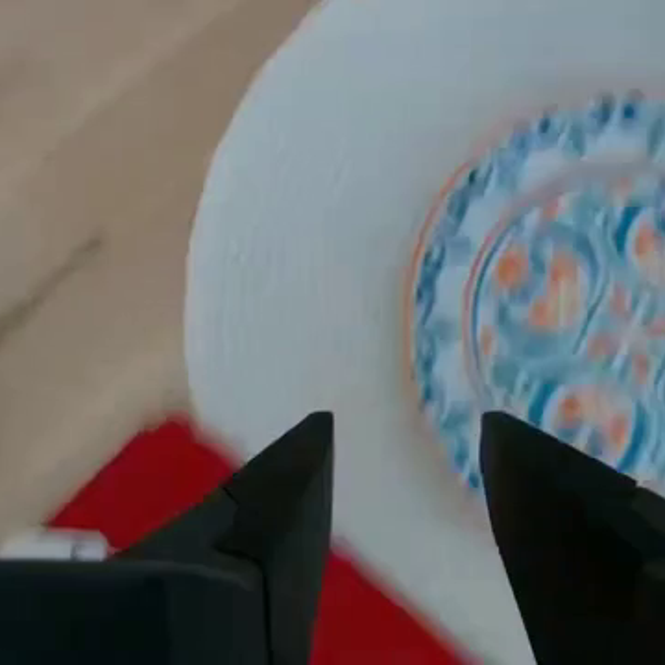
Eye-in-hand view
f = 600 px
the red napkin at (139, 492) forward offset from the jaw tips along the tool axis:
10 cm
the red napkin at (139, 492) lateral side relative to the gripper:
Left
